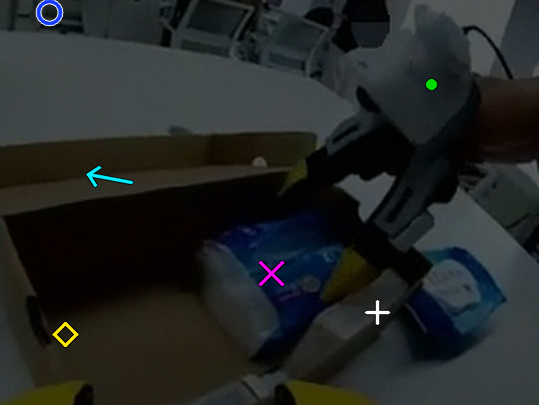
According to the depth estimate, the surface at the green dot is 21.0 cm from the camera.
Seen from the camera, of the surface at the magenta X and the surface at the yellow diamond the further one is the surface at the magenta X.
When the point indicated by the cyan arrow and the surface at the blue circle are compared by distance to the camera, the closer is the point indicated by the cyan arrow.
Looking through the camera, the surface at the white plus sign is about 27.6 cm away.
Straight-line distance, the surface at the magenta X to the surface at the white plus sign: 8.5 cm.
